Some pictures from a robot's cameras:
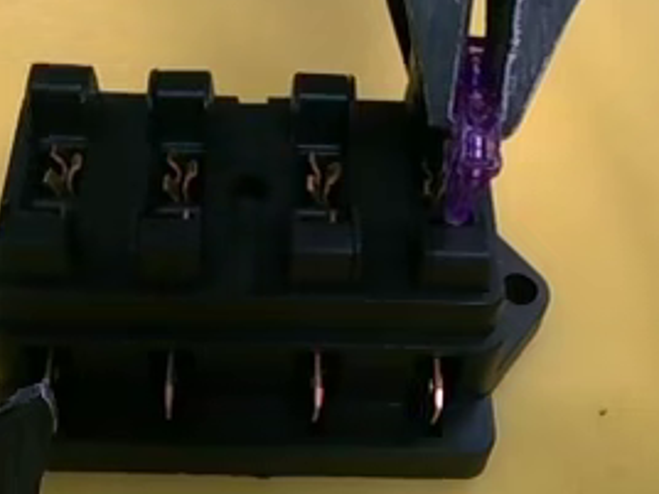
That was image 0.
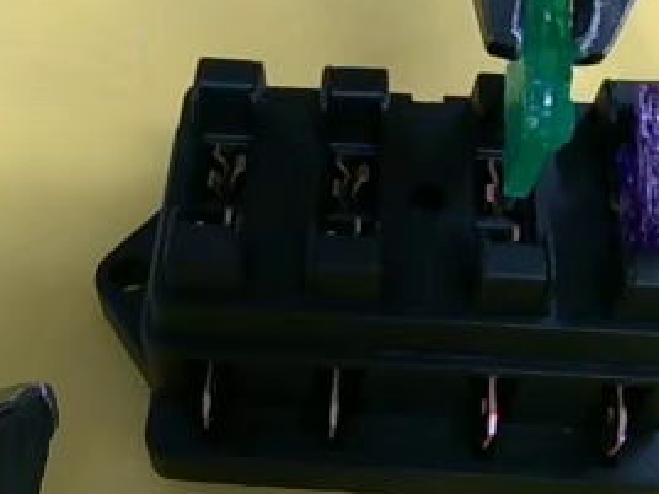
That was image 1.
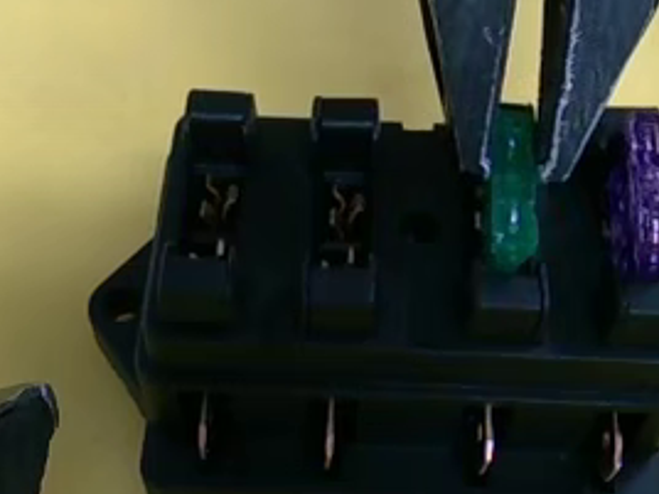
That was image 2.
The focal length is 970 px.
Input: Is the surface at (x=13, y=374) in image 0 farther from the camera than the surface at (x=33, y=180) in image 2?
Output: no
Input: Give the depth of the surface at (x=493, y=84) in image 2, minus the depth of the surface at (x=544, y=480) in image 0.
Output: -2.0 centimeters
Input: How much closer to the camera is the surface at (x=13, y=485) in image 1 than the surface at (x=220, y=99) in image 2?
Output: 2.4 centimeters
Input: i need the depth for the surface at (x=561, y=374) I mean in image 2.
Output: 10.2 centimeters
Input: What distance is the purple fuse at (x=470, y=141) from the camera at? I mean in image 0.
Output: 10.8 centimeters
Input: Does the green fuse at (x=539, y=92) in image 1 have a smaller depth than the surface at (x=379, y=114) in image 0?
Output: yes
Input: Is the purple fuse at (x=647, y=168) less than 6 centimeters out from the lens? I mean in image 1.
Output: no
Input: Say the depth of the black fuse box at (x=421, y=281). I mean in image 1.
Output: 10.5 centimeters
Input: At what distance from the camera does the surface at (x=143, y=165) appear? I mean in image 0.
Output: 11.3 centimeters
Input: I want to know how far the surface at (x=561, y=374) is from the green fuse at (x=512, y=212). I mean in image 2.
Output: 1.8 centimeters
